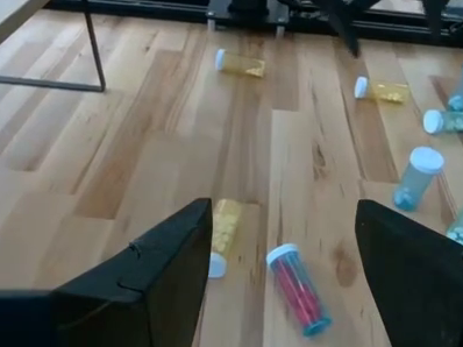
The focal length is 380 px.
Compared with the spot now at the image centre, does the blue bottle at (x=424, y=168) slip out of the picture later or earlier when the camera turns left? earlier
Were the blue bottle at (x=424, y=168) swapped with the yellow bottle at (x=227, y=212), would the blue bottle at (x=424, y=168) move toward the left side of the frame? yes
